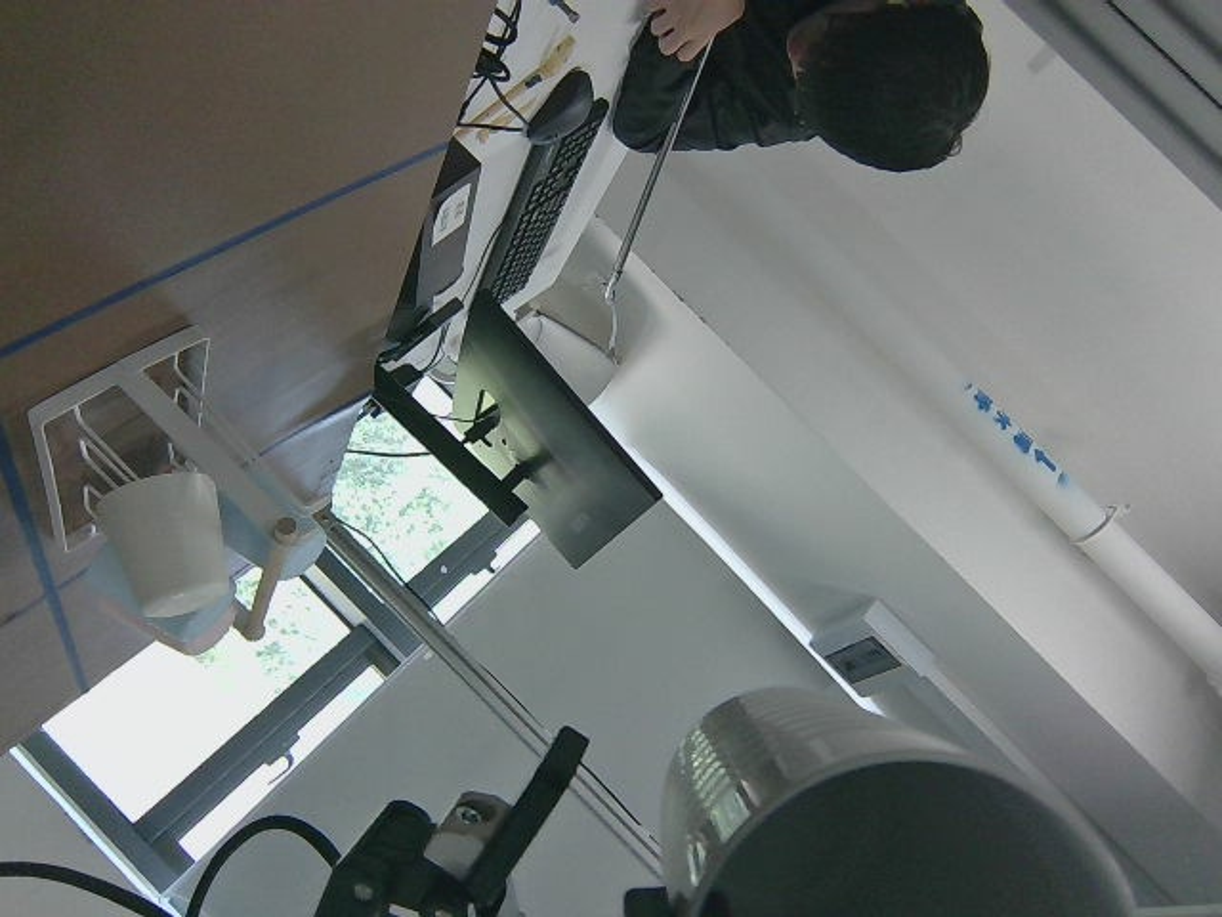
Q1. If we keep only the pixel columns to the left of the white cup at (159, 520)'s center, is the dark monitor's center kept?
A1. No.

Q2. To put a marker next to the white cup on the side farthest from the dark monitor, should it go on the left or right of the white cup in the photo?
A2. Left.

